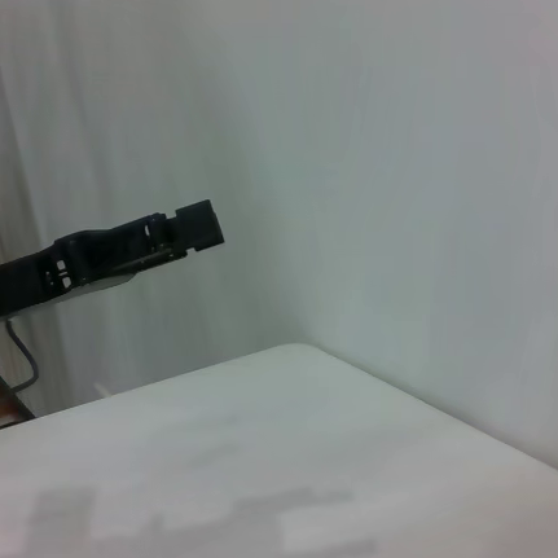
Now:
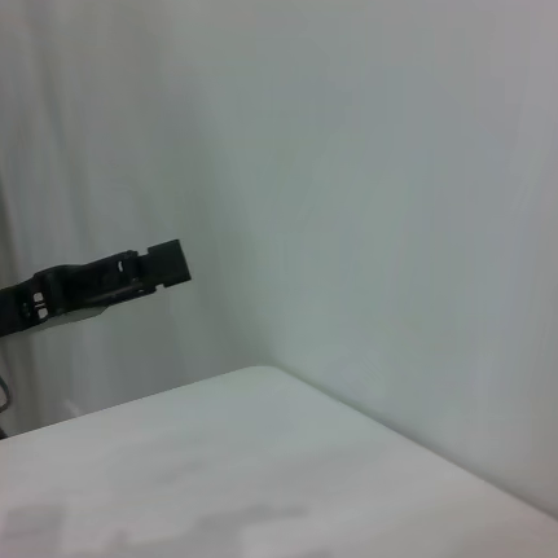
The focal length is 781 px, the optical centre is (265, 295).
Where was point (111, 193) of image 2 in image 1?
[136, 169]
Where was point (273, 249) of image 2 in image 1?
[306, 221]
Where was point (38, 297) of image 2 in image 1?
[61, 265]
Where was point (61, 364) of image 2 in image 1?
[88, 346]
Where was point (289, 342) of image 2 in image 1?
[323, 318]
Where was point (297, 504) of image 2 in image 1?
[337, 487]
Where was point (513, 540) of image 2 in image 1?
out of view
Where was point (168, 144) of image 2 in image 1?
[194, 114]
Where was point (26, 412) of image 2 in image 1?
[54, 395]
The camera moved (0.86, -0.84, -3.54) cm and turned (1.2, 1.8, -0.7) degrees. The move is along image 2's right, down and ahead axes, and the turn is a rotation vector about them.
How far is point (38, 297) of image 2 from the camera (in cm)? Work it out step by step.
In image 1: (61, 265)
Lens distortion: small
Without the rotation = (61, 265) rotated by (-1.2, -1.8, 0.7) degrees = (35, 279)
Parallax in y = 279 − 297 = -18 px
Pixels from centre = 279 − 295 = -16 px
Depth = (focal length × move down − pixels from centre × move ahead) / parallax = (781 × (-0.84) − (-16) × (-3.54)) / (-18) = (-656.04 − 56.64) / (-18) = -712.68 / (-18) = 39.6 cm
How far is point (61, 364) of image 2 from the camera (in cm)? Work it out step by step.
In image 1: (88, 346)
Lens distortion: small
Without the rotation = (88, 346) rotated by (-1.2, -1.8, 0.7) degrees = (61, 361)
Parallax in y = 361 − 364 = -3 px, too small to triangulate
Depth ≈ 147.7 cm
